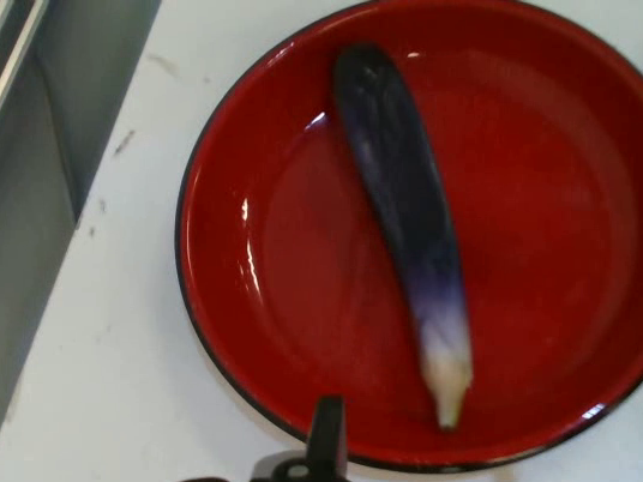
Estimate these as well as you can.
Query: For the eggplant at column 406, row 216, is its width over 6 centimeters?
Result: nope
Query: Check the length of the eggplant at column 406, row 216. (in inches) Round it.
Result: Best guess, 7 inches.
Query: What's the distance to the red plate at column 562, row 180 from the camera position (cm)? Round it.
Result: Around 37 centimeters.
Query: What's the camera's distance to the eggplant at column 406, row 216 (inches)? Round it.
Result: The camera is 13 inches from the eggplant at column 406, row 216.
